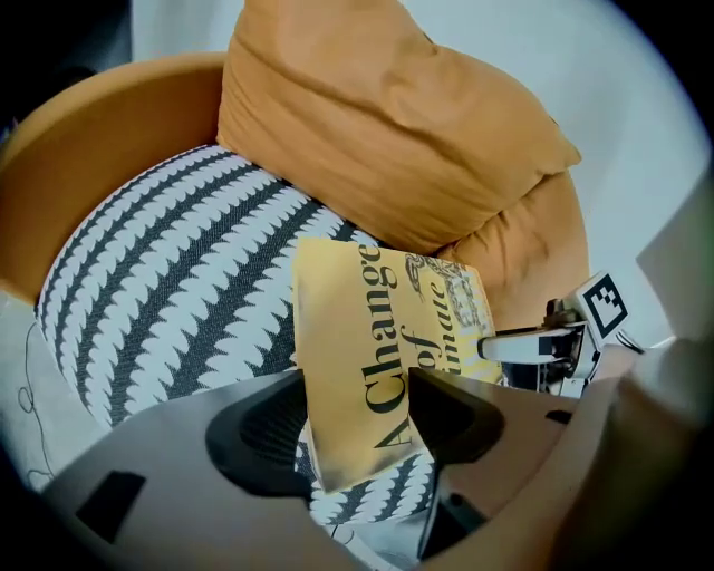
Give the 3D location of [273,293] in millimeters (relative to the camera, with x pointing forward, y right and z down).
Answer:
(164, -85, 6)

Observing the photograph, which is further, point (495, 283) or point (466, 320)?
point (495, 283)

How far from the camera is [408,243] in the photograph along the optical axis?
0.261m

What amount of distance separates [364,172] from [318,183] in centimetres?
7.4

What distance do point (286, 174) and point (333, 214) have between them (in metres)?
0.098

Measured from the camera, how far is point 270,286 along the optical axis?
16.5cm

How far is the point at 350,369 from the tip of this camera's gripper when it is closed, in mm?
27

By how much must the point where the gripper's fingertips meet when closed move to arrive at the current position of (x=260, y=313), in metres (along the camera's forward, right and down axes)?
(0.041, -0.102, -0.028)

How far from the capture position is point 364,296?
0.102 metres

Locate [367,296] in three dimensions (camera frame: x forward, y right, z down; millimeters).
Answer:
(103, 7, 5)

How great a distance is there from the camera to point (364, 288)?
0.104 meters

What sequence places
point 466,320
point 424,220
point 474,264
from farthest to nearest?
point 474,264 → point 424,220 → point 466,320

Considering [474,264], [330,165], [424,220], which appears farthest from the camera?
[474,264]

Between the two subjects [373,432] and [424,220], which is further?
[424,220]

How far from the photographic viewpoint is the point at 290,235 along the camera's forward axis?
203 mm

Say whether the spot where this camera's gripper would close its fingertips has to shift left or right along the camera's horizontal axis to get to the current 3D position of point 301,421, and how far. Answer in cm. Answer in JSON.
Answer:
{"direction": "left", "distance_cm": 3.6}

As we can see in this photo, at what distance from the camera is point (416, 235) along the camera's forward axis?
0.790 feet

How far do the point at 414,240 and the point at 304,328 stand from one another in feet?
0.738

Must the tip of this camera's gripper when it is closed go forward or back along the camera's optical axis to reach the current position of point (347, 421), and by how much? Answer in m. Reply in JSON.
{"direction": "back", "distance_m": 0.033}

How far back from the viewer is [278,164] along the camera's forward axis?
207mm

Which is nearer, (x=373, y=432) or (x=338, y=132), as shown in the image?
(x=373, y=432)

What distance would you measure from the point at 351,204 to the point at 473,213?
0.167 meters

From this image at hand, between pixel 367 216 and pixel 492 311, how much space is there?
0.909 feet

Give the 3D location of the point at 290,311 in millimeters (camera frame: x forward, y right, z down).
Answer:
(165, -68, 24)

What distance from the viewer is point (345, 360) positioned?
0.287 ft

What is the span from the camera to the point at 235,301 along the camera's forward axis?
14.3cm

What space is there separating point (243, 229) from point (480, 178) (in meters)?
0.279
